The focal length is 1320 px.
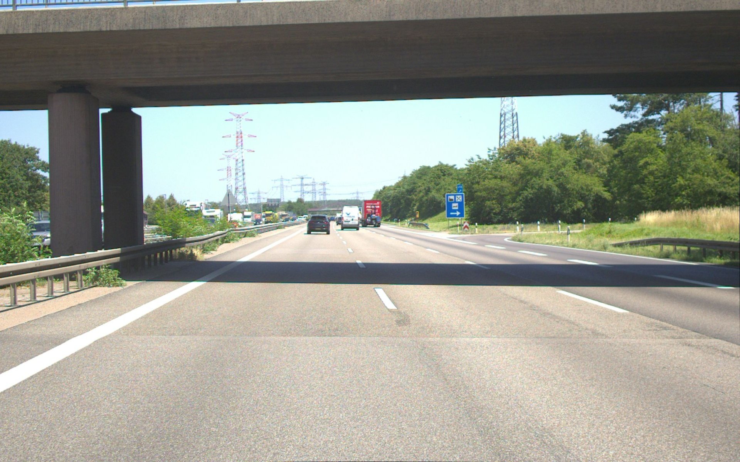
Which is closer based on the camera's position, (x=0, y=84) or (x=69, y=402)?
(x=69, y=402)

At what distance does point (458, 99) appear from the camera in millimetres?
39271

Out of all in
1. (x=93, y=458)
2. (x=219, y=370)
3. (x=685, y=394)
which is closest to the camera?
(x=93, y=458)

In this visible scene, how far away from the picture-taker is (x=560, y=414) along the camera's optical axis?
10379 mm

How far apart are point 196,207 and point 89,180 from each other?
2888cm

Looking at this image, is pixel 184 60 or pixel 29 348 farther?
pixel 184 60

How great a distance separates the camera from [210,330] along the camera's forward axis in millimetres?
17652

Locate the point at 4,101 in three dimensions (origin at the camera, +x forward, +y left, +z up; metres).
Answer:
(38.81, 10.68, 3.66)

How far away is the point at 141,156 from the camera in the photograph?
3864cm

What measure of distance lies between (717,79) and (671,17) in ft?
30.4

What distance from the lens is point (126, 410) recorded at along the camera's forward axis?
1032cm

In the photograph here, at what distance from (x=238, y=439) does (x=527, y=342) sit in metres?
7.94

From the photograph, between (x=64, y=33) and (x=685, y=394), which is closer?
(x=685, y=394)

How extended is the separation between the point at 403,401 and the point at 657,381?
2985 mm

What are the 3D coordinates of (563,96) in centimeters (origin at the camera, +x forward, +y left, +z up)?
(3886, -576, 381)

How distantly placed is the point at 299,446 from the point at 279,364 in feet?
16.0

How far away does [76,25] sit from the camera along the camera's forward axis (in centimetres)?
2883

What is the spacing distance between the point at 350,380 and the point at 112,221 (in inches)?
828

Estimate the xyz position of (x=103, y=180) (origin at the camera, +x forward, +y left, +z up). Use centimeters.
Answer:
(3134, 626, 107)

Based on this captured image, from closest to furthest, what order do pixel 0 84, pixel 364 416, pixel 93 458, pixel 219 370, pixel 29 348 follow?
1. pixel 93 458
2. pixel 364 416
3. pixel 219 370
4. pixel 29 348
5. pixel 0 84

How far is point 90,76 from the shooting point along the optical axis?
101 ft

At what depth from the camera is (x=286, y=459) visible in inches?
327

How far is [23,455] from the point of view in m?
8.37
